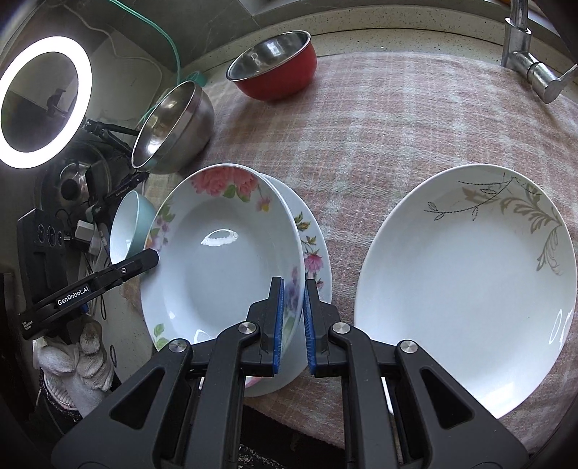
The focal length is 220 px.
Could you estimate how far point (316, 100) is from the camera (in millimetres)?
216

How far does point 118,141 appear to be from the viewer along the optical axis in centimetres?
35.7

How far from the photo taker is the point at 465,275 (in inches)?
4.64

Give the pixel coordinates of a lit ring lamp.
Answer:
(43,105)

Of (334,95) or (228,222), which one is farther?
(334,95)

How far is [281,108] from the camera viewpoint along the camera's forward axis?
23.5cm

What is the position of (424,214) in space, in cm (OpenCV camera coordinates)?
(9.1, -0.9, 13.1)

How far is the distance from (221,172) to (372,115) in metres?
0.146

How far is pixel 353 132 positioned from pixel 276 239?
12.2 cm

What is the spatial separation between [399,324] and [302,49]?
10.19 inches

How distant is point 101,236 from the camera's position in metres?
0.360

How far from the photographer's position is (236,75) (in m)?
0.225

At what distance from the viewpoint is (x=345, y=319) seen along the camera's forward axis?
0.493ft

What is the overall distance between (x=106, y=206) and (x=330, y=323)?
0.486 meters

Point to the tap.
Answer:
(531,69)

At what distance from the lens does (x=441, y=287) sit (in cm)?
12.4

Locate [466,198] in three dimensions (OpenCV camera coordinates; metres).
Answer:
(0.125, -0.021, 0.121)

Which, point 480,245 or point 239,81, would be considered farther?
point 239,81
